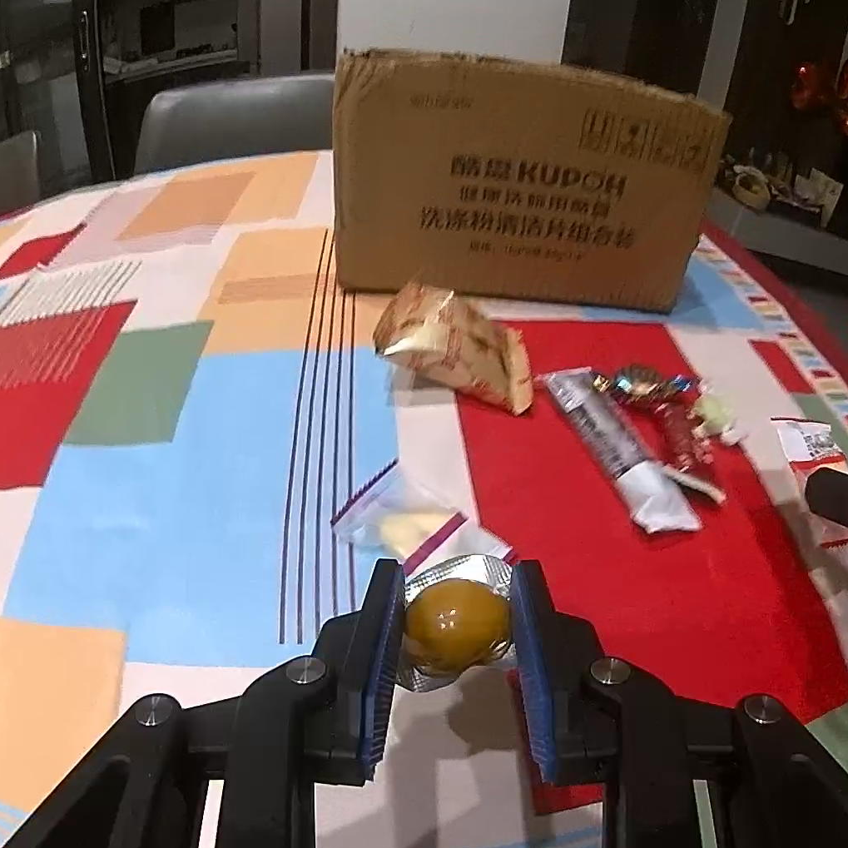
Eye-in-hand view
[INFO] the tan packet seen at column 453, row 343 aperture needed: 1.9 in.
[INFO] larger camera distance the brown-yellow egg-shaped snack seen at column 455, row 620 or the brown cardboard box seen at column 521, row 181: The brown cardboard box.
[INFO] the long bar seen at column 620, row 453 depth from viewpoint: 8.9 in.
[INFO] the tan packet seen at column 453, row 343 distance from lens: 9.5 in.
